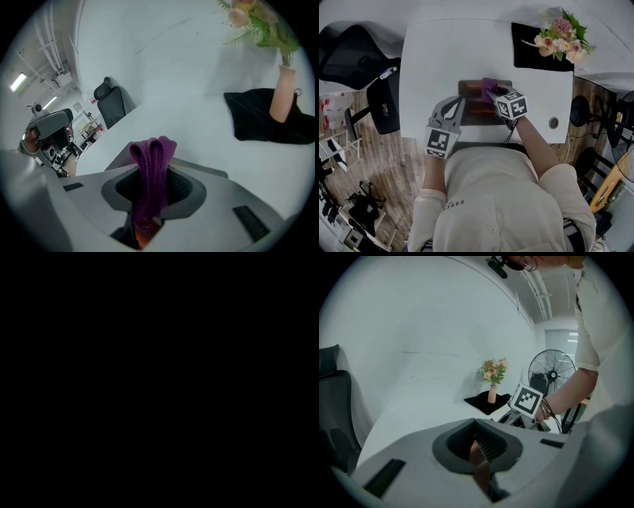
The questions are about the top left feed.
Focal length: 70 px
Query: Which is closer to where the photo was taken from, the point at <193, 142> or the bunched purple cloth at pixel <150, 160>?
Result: The bunched purple cloth at pixel <150, 160> is the nearer one.
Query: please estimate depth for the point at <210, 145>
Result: Somewhere near 12.7 centimeters.
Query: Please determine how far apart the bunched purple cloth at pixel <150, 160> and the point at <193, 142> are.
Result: Best guess: 11.1 centimeters.
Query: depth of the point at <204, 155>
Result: Somewhere near 11.9 centimeters.
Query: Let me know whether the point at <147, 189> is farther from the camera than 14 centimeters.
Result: no
